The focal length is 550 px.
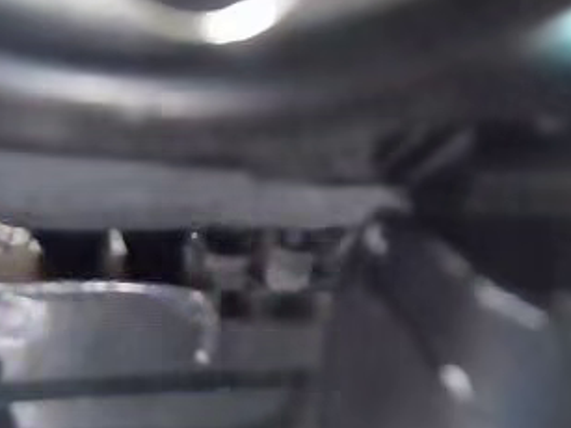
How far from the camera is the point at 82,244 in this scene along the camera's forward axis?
9.6 centimetres

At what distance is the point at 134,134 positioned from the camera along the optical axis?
60 millimetres

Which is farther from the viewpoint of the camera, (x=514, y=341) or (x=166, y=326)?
(x=166, y=326)

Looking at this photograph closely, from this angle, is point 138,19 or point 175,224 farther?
point 175,224

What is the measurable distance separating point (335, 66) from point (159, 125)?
0.018m

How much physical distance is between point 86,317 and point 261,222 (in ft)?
0.117

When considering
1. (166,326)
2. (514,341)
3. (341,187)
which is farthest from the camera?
(166,326)

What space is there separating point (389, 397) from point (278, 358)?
41 mm

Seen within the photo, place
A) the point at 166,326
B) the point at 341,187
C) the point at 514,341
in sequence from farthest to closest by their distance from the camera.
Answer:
1. the point at 166,326
2. the point at 341,187
3. the point at 514,341

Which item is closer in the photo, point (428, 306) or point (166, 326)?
point (428, 306)

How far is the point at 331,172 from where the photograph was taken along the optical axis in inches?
2.66

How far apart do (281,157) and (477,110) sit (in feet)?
0.064

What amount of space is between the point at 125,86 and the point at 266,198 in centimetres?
2.5

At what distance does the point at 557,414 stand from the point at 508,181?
0.093 ft

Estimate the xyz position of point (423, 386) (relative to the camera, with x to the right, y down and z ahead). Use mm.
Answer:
(14, 17, 57)

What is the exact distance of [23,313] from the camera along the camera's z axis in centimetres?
9.0

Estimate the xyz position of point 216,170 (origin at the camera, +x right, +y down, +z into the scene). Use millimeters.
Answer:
(-8, -5, 66)

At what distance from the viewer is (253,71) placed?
5.7 centimetres

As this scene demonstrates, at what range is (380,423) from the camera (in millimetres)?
63

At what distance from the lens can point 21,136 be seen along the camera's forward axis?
0.058m

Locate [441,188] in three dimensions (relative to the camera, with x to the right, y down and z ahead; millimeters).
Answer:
(17, -2, 68)

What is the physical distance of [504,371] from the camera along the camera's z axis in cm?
5.0

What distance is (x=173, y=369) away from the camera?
0.098 metres
